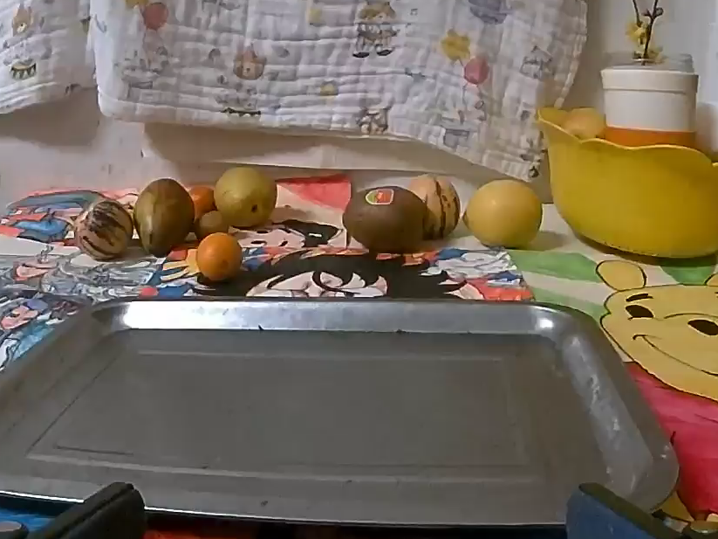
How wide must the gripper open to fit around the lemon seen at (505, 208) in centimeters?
~6.2 centimeters
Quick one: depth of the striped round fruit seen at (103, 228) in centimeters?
~47.3 centimeters
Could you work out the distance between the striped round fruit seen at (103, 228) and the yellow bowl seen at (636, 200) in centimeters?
~40.7 centimeters
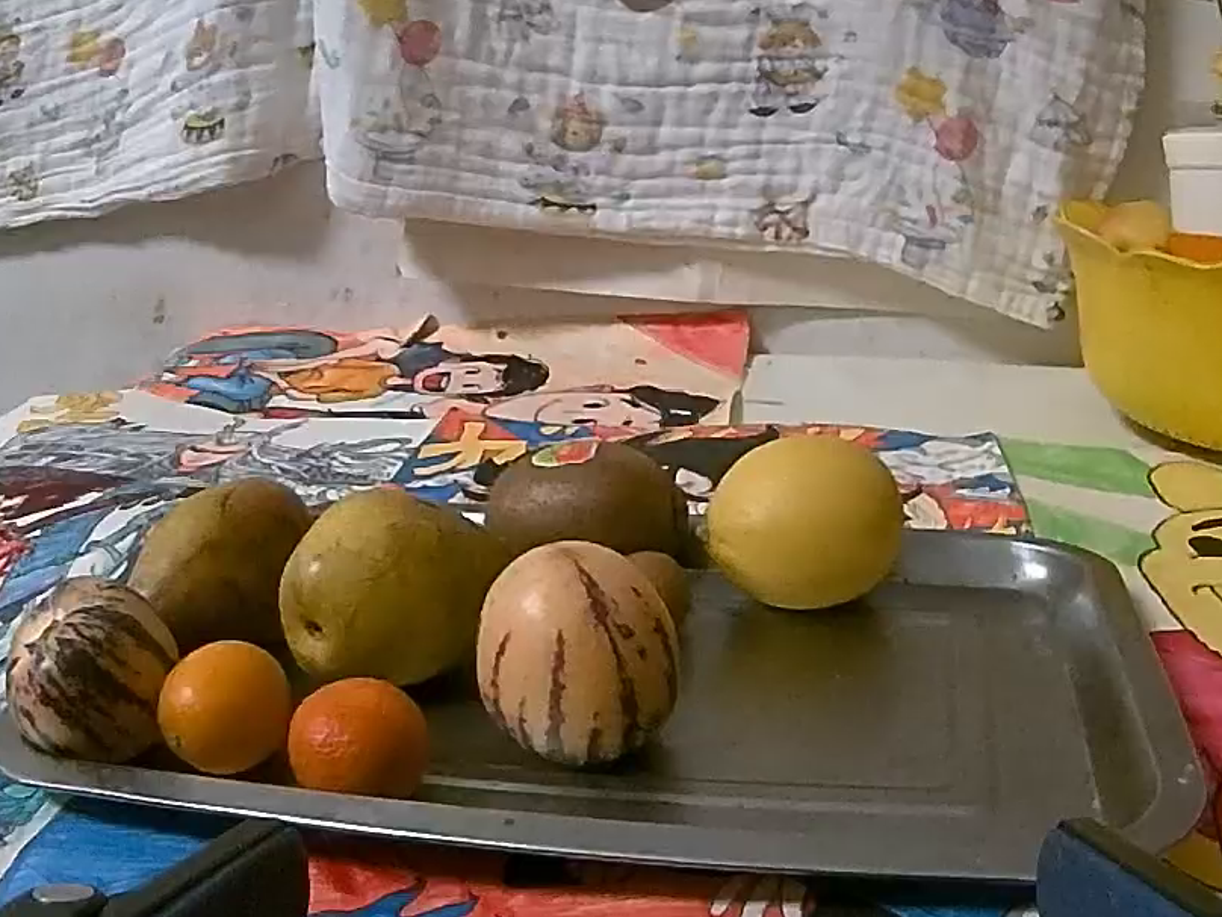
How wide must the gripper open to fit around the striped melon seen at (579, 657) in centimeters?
~4.8 centimeters
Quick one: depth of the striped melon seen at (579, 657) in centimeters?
~25.6 centimeters
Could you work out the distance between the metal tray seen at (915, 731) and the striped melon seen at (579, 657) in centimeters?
~8.9 centimeters
